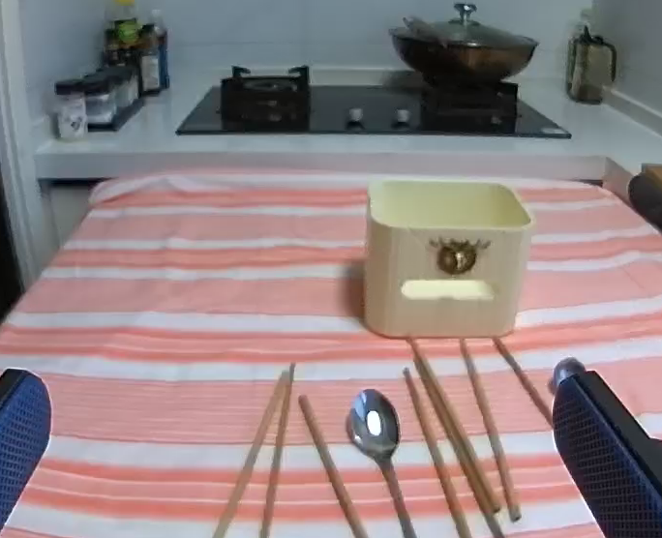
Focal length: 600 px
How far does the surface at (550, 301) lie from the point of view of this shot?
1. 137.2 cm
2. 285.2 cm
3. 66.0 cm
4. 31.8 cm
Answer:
3
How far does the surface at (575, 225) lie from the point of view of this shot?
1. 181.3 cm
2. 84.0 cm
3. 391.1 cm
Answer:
2
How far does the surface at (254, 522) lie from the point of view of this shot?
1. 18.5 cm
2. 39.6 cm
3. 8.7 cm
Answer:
2
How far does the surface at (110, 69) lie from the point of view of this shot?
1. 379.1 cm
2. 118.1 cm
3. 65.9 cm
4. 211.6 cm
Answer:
2
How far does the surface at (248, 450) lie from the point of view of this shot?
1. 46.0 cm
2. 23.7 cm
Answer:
1
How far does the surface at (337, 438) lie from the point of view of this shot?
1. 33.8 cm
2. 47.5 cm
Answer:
2
